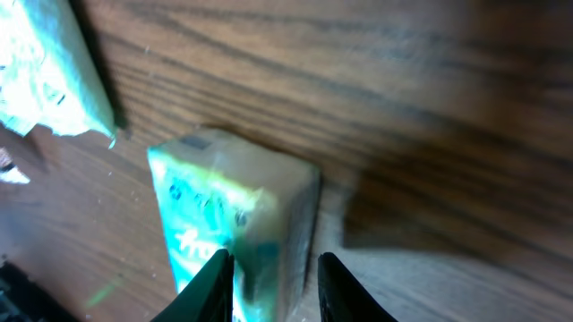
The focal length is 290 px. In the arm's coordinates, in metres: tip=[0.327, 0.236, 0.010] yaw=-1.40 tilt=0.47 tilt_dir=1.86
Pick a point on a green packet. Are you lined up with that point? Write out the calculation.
Green packet: pixel (237, 189)
Going straight down, the gripper lands at: (283, 266)
Offset right in the image: about -0.011 m
Offset up in the image: about 0.030 m
Image right, in the arm's axes = (cos(yaw), sin(yaw)) = (cos(-1.40), sin(-1.40)) = (0.170, -0.985)
Image up, in the arm's axes = (-sin(yaw), cos(yaw)) = (0.985, 0.170)
Move = offset right * image right + offset up * image up = -0.011 * (0.170, -0.985) + 0.030 * (0.985, 0.170) = (0.028, 0.016) m
Target = tip + move = (0.327, 0.236) + (0.028, 0.016) = (0.355, 0.252) m
Length of the move = sqrt(0.028^2 + 0.016^2) = 0.032 m
Lined up (within 0.02 m)? 0.032 >= 0.02, so no
